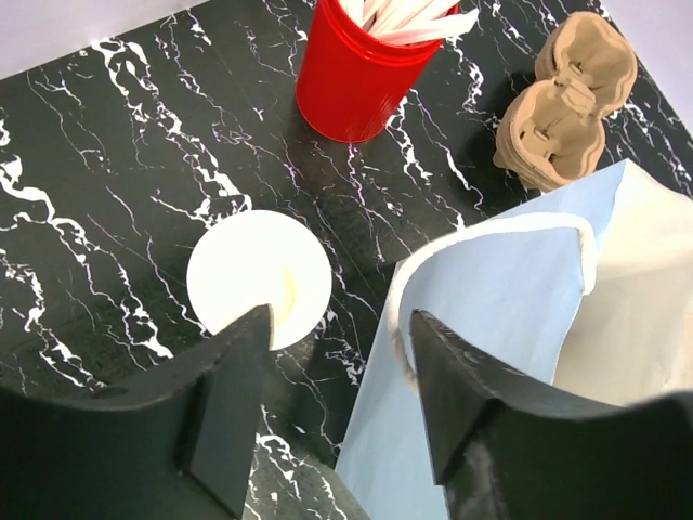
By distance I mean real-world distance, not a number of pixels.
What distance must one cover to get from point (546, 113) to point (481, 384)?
0.467 meters

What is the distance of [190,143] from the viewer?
0.406 metres

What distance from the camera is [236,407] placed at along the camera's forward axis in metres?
0.102

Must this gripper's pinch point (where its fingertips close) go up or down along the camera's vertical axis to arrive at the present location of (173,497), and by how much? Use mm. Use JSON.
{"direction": "down", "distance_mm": 20}

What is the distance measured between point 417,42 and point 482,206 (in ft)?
0.699

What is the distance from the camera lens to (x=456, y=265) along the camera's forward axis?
0.289 meters

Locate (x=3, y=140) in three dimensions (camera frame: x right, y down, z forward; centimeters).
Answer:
(-30.2, -10.8, 36.6)

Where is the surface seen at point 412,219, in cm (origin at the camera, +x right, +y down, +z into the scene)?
(6.8, -4.8, 45.1)

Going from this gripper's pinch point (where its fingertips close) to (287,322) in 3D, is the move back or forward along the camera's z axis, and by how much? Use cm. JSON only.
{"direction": "forward", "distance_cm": 11.2}

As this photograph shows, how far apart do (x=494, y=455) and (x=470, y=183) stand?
0.441 metres

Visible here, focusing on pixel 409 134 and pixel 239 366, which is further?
pixel 409 134

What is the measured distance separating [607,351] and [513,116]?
0.814 feet

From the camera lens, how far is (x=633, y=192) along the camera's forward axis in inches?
7.54

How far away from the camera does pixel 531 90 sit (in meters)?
0.433

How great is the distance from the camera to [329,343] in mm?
407

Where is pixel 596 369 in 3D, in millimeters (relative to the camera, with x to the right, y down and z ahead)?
(179, 77, 303)

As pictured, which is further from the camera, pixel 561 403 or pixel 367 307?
pixel 367 307

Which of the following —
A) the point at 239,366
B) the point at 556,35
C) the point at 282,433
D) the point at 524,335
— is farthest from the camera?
the point at 556,35

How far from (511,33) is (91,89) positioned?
1.597ft

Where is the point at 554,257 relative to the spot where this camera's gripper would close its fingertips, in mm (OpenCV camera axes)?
(95, -22, 39)

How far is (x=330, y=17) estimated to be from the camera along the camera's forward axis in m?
0.312

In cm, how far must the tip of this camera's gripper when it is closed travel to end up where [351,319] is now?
26.9

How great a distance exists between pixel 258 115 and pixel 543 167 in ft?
0.960

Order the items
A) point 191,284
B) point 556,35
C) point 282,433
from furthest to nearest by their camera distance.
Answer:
1. point 556,35
2. point 282,433
3. point 191,284

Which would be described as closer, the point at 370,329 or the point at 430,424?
the point at 430,424

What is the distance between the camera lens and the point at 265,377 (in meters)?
0.387

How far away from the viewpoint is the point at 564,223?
0.192 metres
